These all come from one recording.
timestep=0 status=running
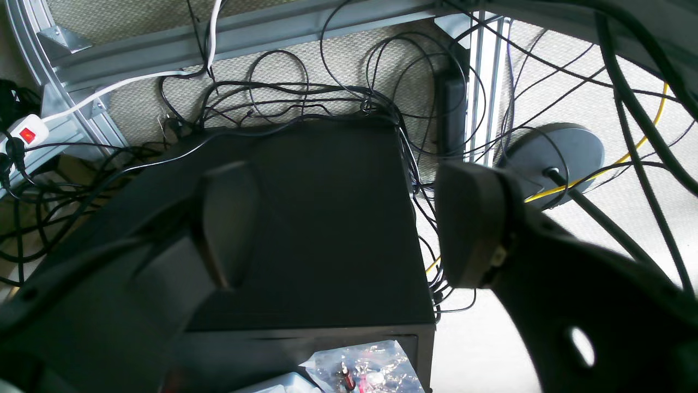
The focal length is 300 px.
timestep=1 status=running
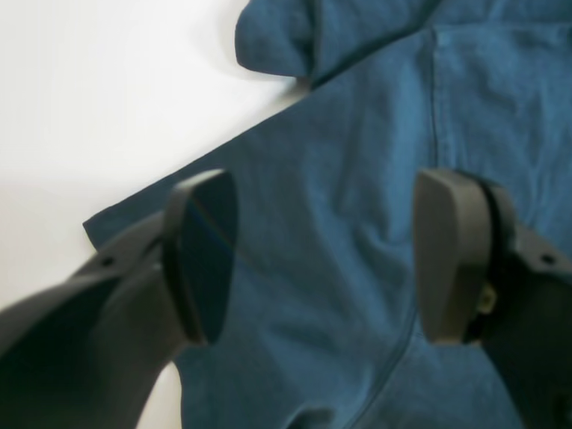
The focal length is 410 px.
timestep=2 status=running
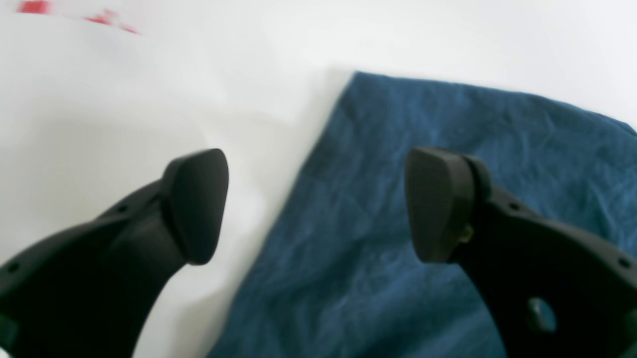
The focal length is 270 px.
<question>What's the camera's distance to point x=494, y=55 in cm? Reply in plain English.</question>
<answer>The distance between the camera and point x=494, y=55 comes out to 15 cm.</answer>
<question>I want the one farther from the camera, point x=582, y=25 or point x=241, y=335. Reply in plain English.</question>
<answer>Comparing how far point x=582, y=25 and point x=241, y=335 are from the camera, the farther is point x=582, y=25.</answer>
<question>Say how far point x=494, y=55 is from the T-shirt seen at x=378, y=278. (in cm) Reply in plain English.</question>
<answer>The vector from point x=494, y=55 to the T-shirt seen at x=378, y=278 has a length of 14 cm.</answer>
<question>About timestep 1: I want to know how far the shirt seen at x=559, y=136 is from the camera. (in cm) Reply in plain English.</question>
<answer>Measured from the camera, the shirt seen at x=559, y=136 is 20 cm away.</answer>
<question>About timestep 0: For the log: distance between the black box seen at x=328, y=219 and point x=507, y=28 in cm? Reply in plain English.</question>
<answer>The 3D distance between the black box seen at x=328, y=219 and point x=507, y=28 comes to 55 cm.</answer>
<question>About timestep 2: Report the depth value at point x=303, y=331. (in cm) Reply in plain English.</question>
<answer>The image puts point x=303, y=331 at a depth of 13 cm.</answer>
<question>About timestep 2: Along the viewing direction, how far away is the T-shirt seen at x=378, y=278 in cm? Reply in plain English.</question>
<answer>From where the picture was taken, the T-shirt seen at x=378, y=278 is about 14 cm away.</answer>
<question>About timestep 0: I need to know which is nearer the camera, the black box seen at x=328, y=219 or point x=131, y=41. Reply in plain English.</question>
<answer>Between the black box seen at x=328, y=219 and point x=131, y=41, the one more in the foreground is the black box seen at x=328, y=219.</answer>
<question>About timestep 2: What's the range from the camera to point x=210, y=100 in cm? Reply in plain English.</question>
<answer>From where the picture was taken, point x=210, y=100 is about 12 cm away.</answer>
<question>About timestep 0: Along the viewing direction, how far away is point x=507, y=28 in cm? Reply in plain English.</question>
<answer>The range from the camera to point x=507, y=28 is 60 cm.</answer>
